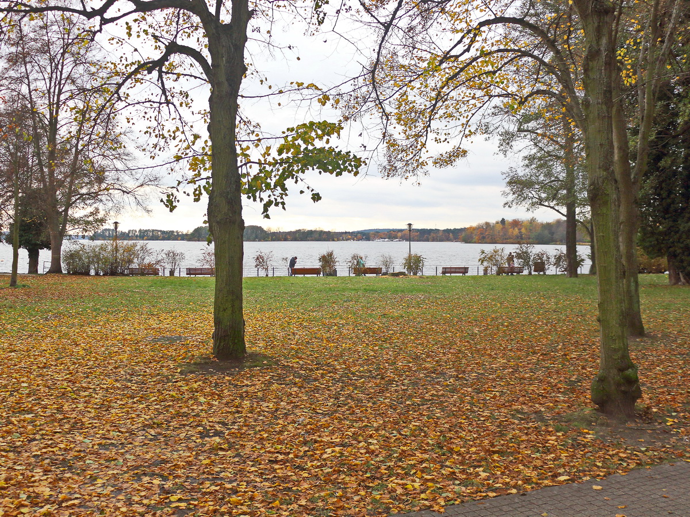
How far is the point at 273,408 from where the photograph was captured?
559 cm

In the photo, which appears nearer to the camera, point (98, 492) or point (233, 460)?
point (98, 492)

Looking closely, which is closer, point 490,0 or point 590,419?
point 590,419

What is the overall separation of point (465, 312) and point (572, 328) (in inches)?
128

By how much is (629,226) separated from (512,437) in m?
5.35

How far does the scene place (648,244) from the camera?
1855 centimetres

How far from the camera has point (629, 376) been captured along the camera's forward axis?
197 inches

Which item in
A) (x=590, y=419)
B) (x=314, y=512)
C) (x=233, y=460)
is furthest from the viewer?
(x=590, y=419)

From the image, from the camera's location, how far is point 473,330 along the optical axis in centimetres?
1056

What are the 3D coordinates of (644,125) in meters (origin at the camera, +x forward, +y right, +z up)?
(8.27, 5.49, 2.44)

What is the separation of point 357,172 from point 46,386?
17.6 feet

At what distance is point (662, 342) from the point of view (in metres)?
8.95

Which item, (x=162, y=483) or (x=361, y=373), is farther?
(x=361, y=373)

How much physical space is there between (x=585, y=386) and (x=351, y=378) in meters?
3.35

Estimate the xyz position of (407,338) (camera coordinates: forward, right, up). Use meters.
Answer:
(9.82, 1.37, -1.75)

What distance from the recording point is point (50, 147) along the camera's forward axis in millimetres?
9445

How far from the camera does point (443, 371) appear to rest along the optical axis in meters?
7.29

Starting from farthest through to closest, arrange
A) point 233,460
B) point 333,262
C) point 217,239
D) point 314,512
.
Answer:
point 333,262
point 217,239
point 233,460
point 314,512

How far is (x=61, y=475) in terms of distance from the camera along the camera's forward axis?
12.5 ft

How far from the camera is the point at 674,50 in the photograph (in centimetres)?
1142

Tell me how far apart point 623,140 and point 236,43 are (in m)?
6.93

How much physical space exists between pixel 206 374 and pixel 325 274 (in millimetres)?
25332

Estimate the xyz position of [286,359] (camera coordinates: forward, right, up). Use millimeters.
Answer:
(7914, -1034, -1771)
